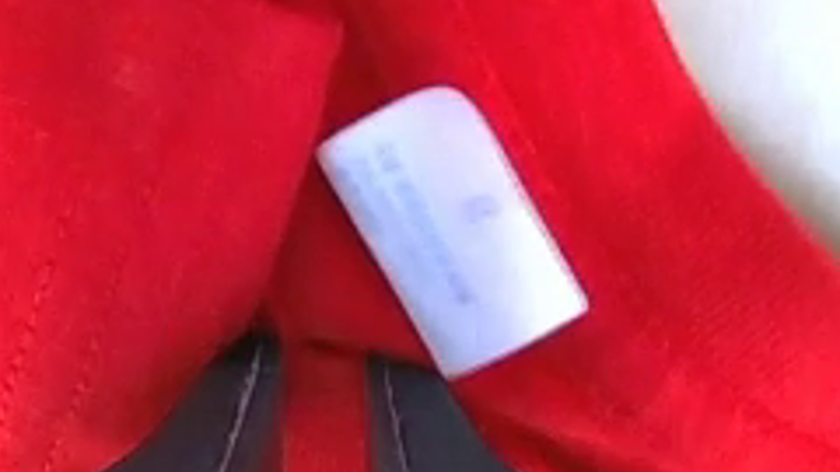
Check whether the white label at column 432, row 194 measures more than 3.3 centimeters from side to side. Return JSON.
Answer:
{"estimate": false}
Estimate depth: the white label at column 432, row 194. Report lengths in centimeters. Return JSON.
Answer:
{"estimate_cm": 12.8}
